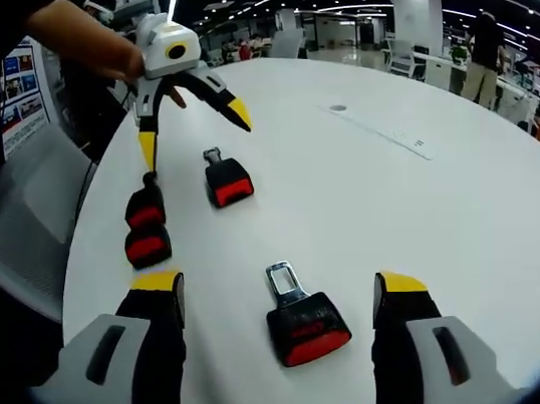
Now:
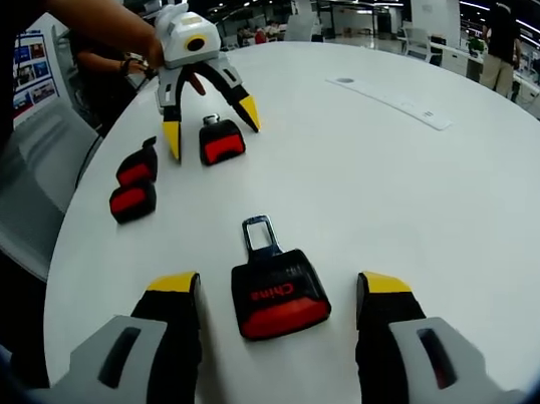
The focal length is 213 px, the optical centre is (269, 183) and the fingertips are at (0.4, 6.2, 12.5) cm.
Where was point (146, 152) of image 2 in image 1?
[150, 190]
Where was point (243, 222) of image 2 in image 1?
[266, 268]
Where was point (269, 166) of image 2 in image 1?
[278, 209]
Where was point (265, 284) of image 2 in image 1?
[298, 324]
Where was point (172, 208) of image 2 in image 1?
[187, 252]
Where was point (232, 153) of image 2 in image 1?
[241, 195]
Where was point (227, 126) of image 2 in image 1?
[233, 167]
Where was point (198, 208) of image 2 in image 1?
[216, 254]
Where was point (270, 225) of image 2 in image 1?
[291, 270]
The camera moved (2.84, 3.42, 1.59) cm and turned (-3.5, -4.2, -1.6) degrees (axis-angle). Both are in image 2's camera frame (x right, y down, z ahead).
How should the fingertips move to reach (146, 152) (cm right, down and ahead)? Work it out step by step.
Match in image 1: (150, 190)
Lens distortion: too large to triangulate
Depth ≈ 25.1 cm
Right of the camera ≈ -16.7 cm
Down from the camera ≈ -4.1 cm
Offset = (right, down, depth) − fingertips = (-16.7, -4.1, 25.1) − (0.4, 6.2, 12.5) = (-17.1, -10.3, 12.6) cm
Is that point where the fingertips would close? no
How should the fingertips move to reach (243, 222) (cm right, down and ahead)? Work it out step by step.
Match in image 1: (266, 268)
Lens distortion: small
Without the rotation = (266, 268) rotated by (3.5, 4.2, 1.6) degrees = (279, 253)
Shift in x = 279 − 243 = 36 px
Pixels from centre = 279 − 269 = 10 px
Depth = (focal length × move right − pixels from centre × move ahead) / shift = (213 × 2.84 − 10 × 1.59) / 36 = (604.92 − 15.9) / 36 = 589.02 / 36 = 16.4 cm
Right of the camera = (x − centre x) × depth / focal length = (243 − 269) × 16.4 / 213 = -2.0 cm
Down from the camera = (y − centre y) × depth / focal length = (222 − 183) × 16.4 / 213 = 3.0 cm
Offset = (right, down, depth) − fingertips = (-2.0, 3.0, 16.4) − (0.4, 6.2, 12.5) = (-2.4, -3.2, 3.9) cm
Is that point where the fingertips would close? no
